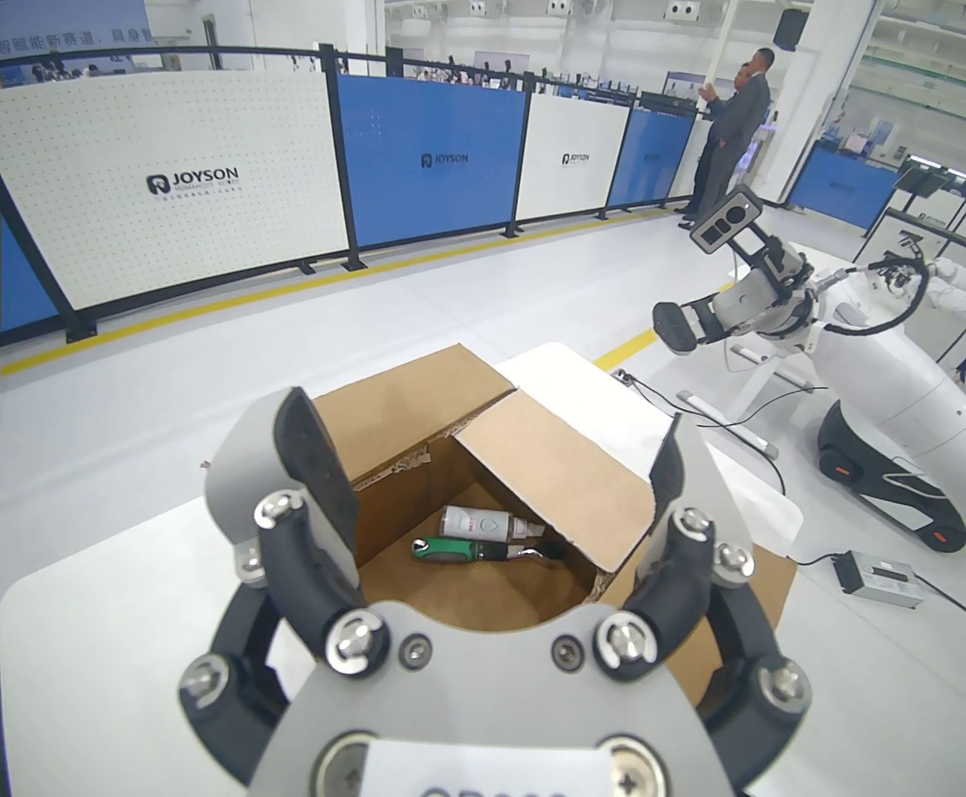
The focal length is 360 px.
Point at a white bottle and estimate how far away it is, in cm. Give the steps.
Location: (468, 524)
Opposite edges: (441, 520), (543, 532)
Span in the image = sqrt((543 - 441)^2 + (532 - 520)^2) = 103 px
Actual span ≈ 13.8 cm
Depth = focal length * actual span / span in the image = 360 * 13.8 / 103 = 48.2 cm
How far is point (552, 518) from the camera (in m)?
0.363
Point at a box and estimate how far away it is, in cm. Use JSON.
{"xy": [431, 432], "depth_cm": 41.7}
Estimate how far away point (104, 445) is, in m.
1.245
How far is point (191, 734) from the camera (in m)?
0.313
